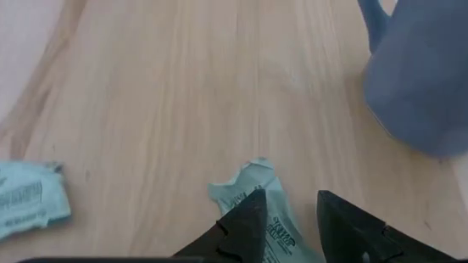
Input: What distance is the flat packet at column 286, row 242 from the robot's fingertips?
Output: ~1.7 centimeters
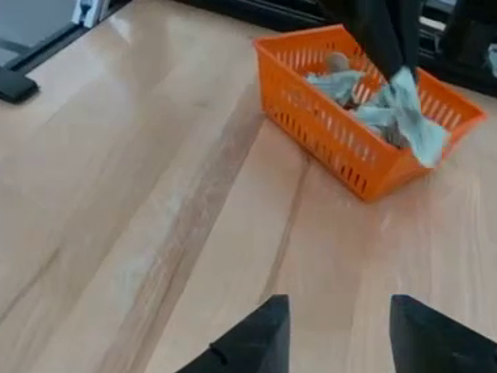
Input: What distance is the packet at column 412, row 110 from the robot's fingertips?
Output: ~14.9 centimeters
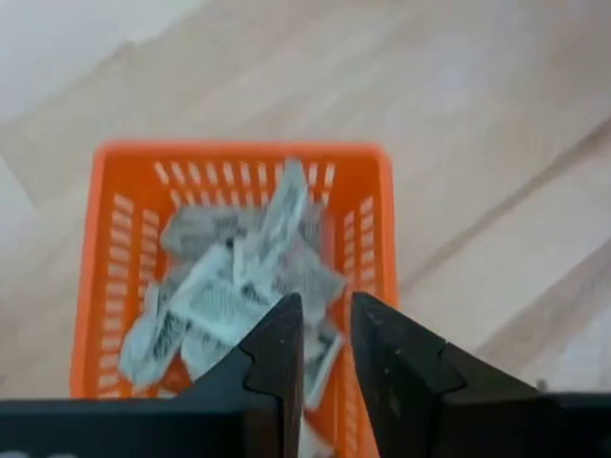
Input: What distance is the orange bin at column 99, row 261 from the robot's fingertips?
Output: ~9.2 centimeters
